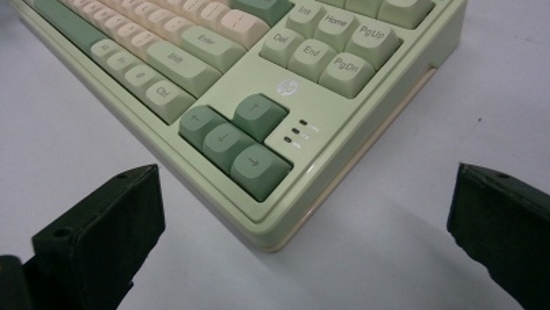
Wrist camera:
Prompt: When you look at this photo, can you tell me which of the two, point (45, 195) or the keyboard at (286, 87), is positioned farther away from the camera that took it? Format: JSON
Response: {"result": "point (45, 195)"}

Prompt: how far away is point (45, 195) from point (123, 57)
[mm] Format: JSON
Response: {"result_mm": 89}

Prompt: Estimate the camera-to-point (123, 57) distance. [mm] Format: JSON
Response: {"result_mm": 171}

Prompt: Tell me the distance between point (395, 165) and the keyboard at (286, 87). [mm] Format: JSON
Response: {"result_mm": 60}

